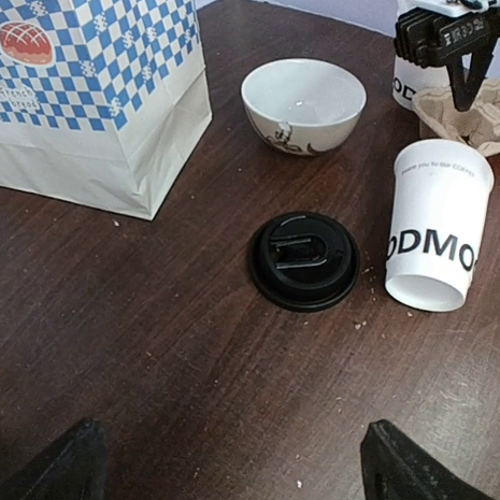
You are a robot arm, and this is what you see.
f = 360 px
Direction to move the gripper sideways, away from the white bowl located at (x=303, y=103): left.
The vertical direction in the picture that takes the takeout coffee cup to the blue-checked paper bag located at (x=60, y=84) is up.
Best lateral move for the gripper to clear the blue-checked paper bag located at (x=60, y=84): right.
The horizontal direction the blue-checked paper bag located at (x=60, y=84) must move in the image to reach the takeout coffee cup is right.
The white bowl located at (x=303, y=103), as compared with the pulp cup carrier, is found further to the left in the image.
